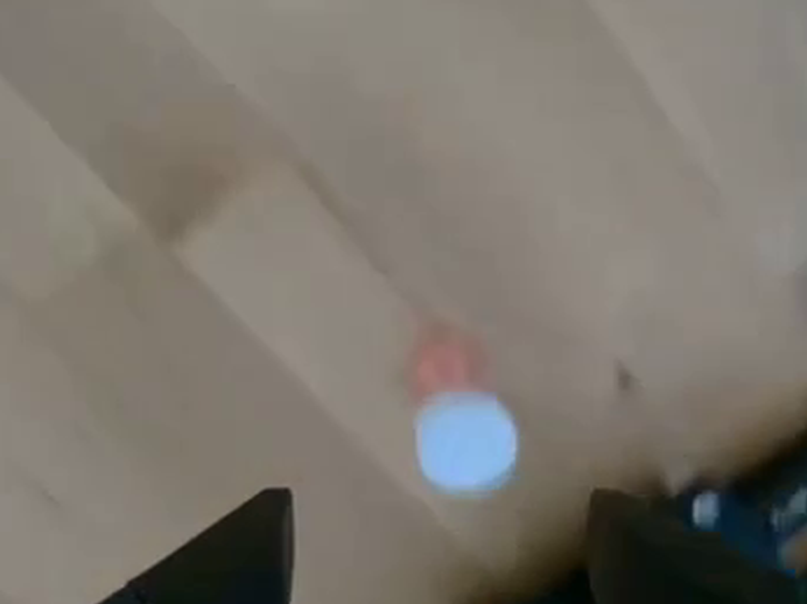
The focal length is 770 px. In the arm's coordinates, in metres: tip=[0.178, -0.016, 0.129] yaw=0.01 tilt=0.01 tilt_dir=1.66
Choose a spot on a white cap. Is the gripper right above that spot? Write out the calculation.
White cap: pixel (460, 439)
Where the gripper would land: (415, 295)
Gap right in the image: about 0.010 m
Gap up in the image: about -0.025 m
Image right, in the arm's axes = (cos(yaw), sin(yaw)) = (cos(0.01), sin(0.01)) = (1.000, 0.010)
Image up, in the arm's axes = (-sin(yaw), cos(yaw)) = (-0.010, 1.000)
Move = gap right * image right + gap up * image up = 0.010 * (1.000, 0.010) + (-0.025) * (-0.010, 1.000) = (0.010, -0.025) m
Target = tip + move = (0.178, -0.016) + (0.010, -0.025) = (0.188, -0.041) m
Distance to move = sqrt(0.010^2 + (-0.025)^2) = 0.027 m
Lined up (within 0.02 m)? 0.027 >= 0.02, so no
